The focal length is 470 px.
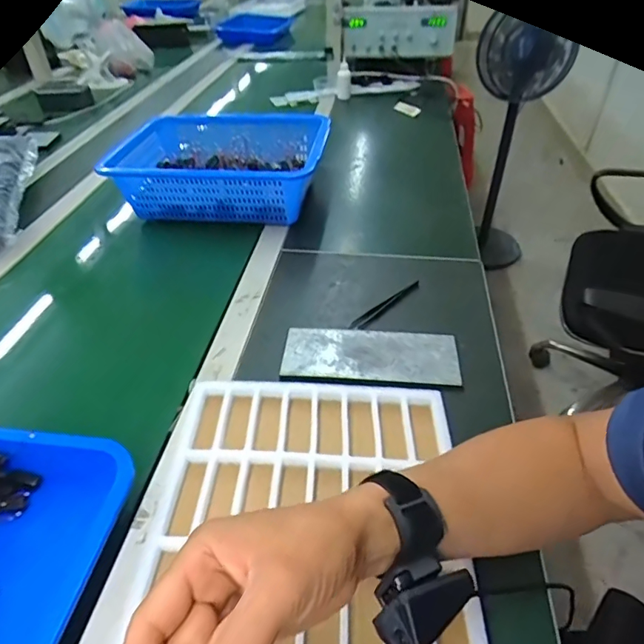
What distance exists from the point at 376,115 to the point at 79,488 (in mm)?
934

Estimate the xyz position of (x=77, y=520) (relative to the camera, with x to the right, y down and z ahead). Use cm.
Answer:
(-20.7, 16.8, 40.1)

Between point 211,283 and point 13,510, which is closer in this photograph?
point 13,510

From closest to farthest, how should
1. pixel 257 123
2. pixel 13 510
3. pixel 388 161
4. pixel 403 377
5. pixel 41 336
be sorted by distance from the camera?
pixel 13 510 < pixel 403 377 < pixel 257 123 < pixel 41 336 < pixel 388 161

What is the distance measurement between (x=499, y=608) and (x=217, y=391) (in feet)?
1.013

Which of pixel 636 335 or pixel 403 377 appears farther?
pixel 636 335

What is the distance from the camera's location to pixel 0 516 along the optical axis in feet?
1.343

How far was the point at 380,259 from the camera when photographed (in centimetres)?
69.7

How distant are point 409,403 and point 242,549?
0.882 ft

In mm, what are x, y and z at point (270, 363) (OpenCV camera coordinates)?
(-61, 50, 561)

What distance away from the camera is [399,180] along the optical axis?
1.033 metres

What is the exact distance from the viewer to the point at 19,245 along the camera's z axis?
2.322 ft

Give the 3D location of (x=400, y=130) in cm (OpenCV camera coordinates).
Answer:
(15.9, -38.5, 95.3)

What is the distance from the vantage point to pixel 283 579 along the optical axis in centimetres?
22.7

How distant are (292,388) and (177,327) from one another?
1.557 feet

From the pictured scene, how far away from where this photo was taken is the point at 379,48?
43.93 inches

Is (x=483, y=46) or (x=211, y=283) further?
(x=483, y=46)

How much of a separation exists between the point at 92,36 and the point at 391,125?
84.3cm

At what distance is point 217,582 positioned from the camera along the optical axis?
0.245m

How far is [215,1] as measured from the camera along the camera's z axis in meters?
1.969

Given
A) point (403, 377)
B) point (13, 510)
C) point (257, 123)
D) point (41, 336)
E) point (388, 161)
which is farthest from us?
point (388, 161)

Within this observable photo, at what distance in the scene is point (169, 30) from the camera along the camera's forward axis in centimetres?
152.2

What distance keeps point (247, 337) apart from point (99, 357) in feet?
1.597
